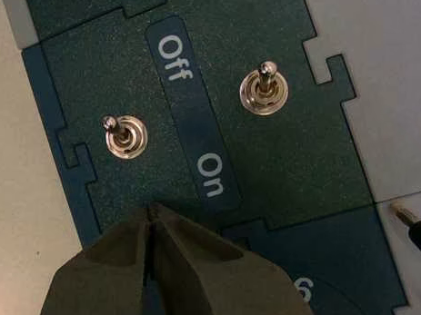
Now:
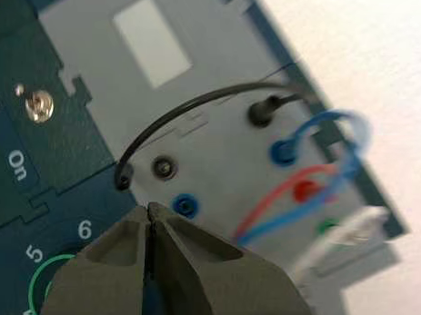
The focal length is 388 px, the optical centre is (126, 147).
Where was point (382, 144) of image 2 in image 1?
out of view
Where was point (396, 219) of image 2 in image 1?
out of view
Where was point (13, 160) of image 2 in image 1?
[204, 164]
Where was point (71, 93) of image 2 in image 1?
[322, 80]
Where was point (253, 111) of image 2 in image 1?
out of view
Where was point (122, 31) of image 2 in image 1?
out of view
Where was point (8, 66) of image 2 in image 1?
[220, 16]
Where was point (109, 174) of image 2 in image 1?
[362, 219]
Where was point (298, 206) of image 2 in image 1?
out of view
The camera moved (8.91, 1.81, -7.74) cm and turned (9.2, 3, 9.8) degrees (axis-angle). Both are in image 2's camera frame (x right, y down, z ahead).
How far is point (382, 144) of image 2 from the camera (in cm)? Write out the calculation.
In image 1: out of view, so can't triangulate
Estimated depth ~ 26.6 cm
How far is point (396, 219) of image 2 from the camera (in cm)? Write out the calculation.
In image 1: out of view, so can't triangulate
Estimated depth ~ 18.5 cm
